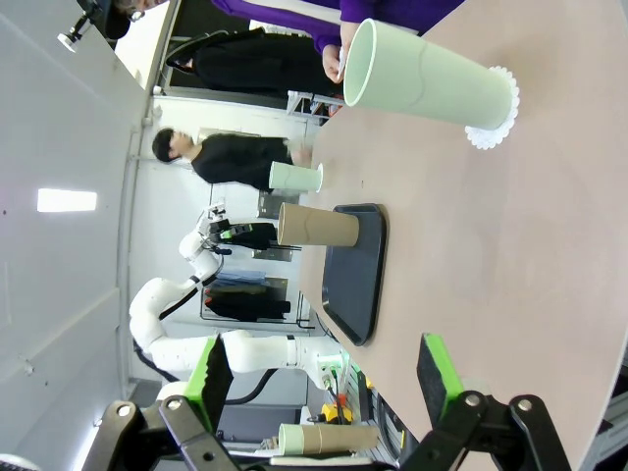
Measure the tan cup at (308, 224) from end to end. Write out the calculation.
Actual span ≈ 16.1 cm
Edge pixels: (279, 224), (358, 225)
Span in the image = √((358 - 279)² + (225 - 224)²) = 79 px
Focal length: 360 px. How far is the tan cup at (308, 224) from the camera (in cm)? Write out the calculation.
Depth = focal length · actual span / span in the image = 360 · 16.1 / 79 = 73.4 cm
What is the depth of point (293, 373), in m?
4.553
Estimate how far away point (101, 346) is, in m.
3.298
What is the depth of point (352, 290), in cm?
71.3
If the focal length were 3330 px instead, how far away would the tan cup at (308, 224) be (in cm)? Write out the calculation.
Depth = focal length · actual span / span in the image = 3330 · 16.1 / 79 = 678.6 cm
